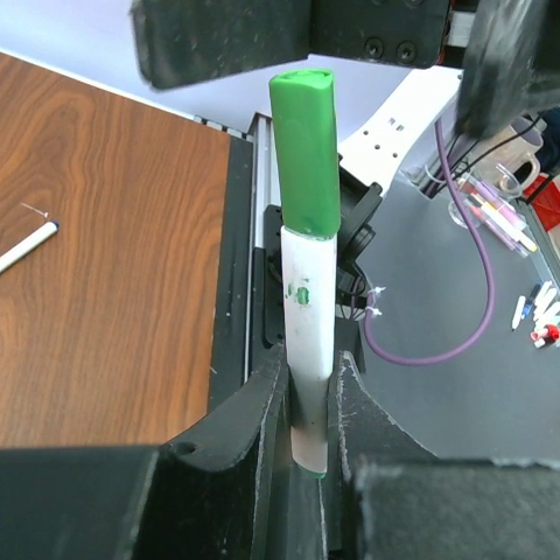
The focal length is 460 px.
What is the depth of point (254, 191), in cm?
58.3
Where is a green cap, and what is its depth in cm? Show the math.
Position in the image: (302, 105)
Edges: (277, 156), (336, 153)
Span in the image = sqrt((336 - 277)^2 + (156 - 153)^2) = 59 px
Real span: about 1.1 cm
Distance from the camera = focal length * real span / span in the image = 460 * 1.1 / 59 = 8.6 cm
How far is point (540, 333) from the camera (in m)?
0.666
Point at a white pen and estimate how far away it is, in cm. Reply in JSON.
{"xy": [46, 232], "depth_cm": 40.6}
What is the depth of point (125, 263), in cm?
43.3
